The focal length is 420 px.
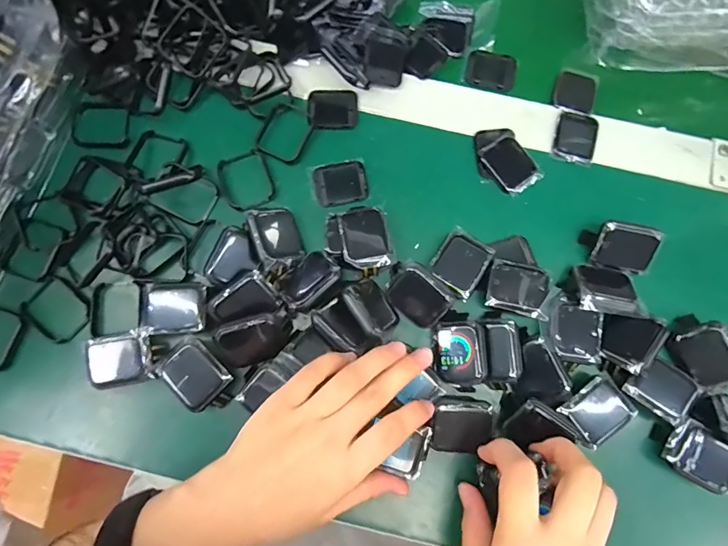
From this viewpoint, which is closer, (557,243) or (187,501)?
(187,501)

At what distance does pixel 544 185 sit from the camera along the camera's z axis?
326 millimetres

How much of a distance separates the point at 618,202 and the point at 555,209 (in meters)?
0.053

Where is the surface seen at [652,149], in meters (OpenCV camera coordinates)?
(0.231, -0.099, 0.335)

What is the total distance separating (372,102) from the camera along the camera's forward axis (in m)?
0.336

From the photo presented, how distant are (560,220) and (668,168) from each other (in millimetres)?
99

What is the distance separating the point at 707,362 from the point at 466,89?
268 mm

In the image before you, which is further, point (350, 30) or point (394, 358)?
point (350, 30)

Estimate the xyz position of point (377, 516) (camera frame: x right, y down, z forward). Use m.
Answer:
(0.013, 0.232, 0.398)

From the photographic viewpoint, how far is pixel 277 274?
0.995 ft

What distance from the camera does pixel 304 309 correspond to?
0.286 metres

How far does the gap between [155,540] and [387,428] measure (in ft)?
0.489

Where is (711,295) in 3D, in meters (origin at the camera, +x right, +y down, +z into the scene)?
(0.259, 0.017, 0.312)

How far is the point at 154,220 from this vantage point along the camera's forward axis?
314mm

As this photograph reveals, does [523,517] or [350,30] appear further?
[350,30]

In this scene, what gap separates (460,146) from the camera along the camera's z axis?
331 millimetres

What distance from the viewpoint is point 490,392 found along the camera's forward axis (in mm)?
303

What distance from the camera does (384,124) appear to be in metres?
0.334

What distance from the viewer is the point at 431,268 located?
297mm

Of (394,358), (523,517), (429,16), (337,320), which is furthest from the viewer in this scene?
(429,16)

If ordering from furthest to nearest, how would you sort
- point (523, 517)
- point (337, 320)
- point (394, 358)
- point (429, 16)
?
point (429, 16), point (337, 320), point (394, 358), point (523, 517)

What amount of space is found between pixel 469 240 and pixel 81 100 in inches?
12.70

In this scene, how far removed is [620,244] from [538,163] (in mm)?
85
